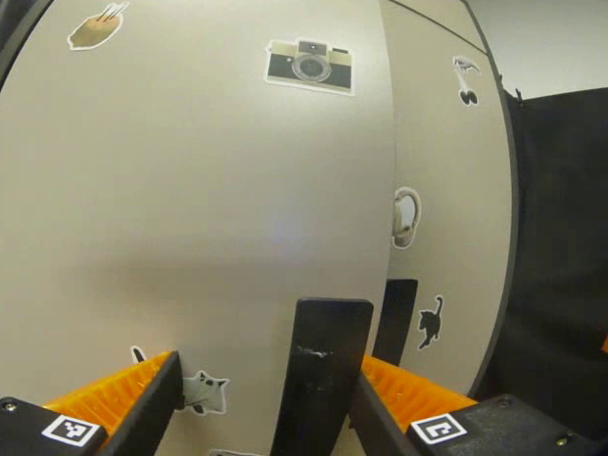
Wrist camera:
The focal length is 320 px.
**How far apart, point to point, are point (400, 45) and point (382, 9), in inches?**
It comes to 2.3 in.

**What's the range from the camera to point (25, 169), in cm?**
The depth is 11.1 cm.

